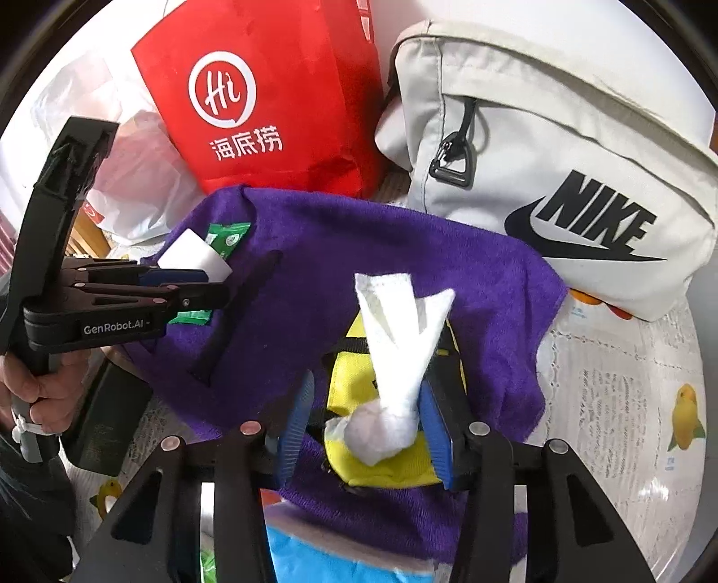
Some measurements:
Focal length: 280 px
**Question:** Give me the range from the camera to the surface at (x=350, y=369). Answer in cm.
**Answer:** ~15.3 centimetres

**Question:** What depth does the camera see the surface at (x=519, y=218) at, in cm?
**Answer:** ~16.1 centimetres

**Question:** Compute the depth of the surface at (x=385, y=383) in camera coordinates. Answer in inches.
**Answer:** ~4.6 inches

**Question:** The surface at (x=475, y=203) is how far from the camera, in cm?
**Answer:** ~17.7 centimetres

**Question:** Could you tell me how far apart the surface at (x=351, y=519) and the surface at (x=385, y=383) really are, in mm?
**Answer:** ~69 millimetres

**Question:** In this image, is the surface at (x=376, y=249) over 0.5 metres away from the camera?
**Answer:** no

